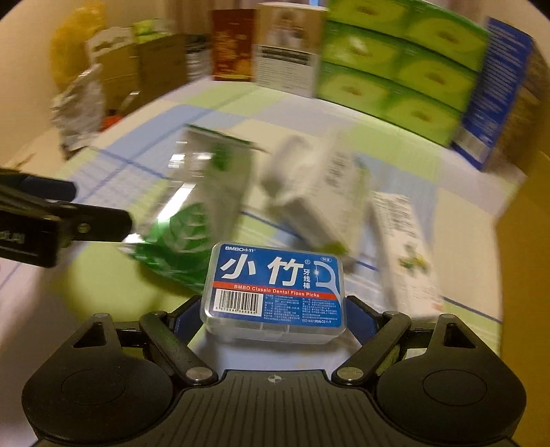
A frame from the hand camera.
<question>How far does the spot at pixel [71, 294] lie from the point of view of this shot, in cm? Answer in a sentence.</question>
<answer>The estimated depth of the spot at pixel [71, 294] from the camera is 17 cm.</answer>
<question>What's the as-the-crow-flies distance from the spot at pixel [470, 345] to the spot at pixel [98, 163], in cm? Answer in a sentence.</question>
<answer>The Euclidean distance from the spot at pixel [470, 345] to the spot at pixel [98, 163] measures 40 cm.</answer>
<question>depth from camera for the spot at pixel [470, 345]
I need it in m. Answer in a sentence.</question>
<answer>The spot at pixel [470, 345] appears at a camera distance of 0.06 m.</answer>
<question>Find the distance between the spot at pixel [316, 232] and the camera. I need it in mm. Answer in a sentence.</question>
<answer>The camera sees the spot at pixel [316, 232] at a depth of 181 mm.</answer>
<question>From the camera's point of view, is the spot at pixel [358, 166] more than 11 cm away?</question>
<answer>Yes</answer>
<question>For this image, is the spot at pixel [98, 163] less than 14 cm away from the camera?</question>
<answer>No</answer>
